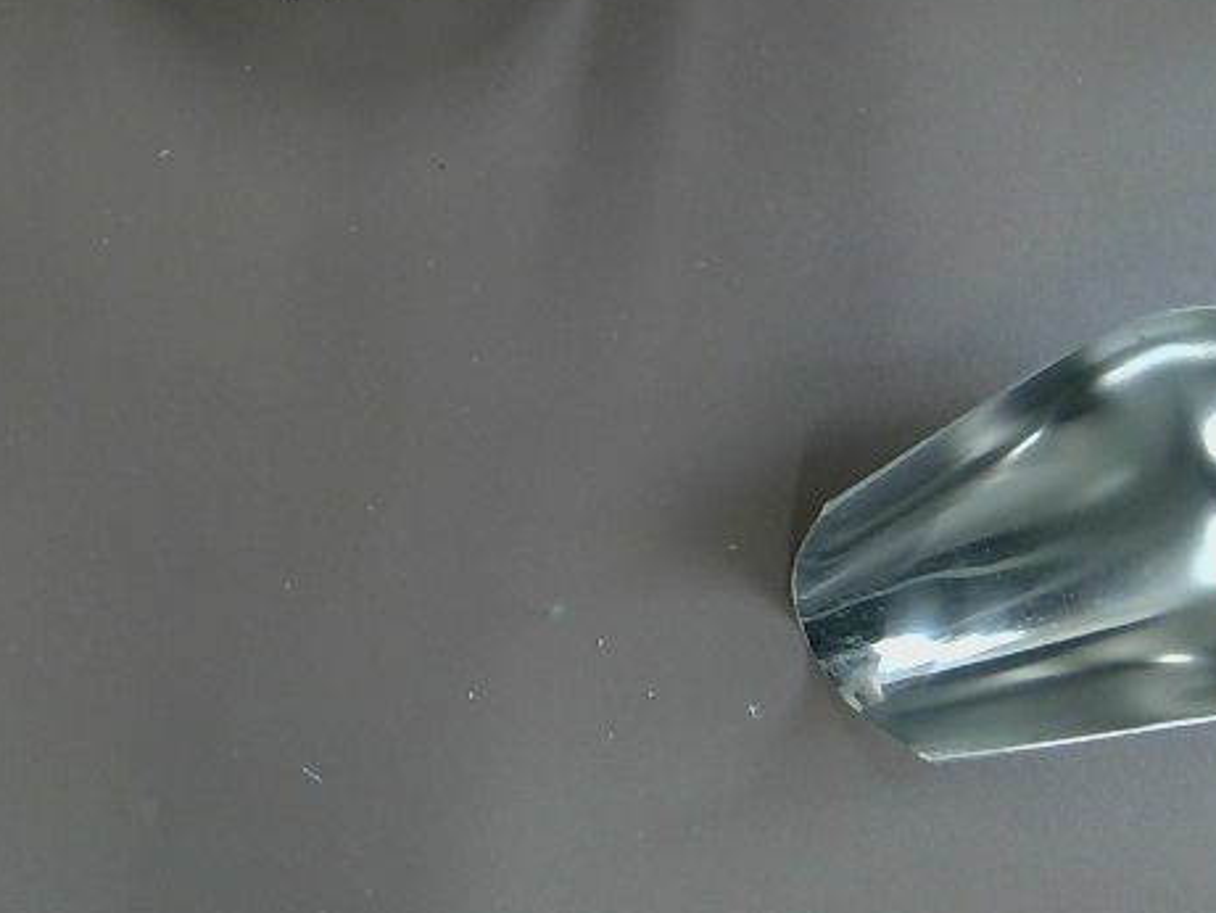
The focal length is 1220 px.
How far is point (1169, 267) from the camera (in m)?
0.34
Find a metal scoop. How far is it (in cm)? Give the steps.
Position in the image: (1085, 542)
Endpoints: (1046, 366), (1103, 737)
Apparent size = √((1103 - 1046)² + (737 - 366)²) = 375 px
Real size ≈ 9.6 cm
Distance = focal length · real size / apparent size = 1220 · 9.6 / 375 = 31.2 cm
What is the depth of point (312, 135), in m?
0.35
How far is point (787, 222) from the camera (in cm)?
34.2
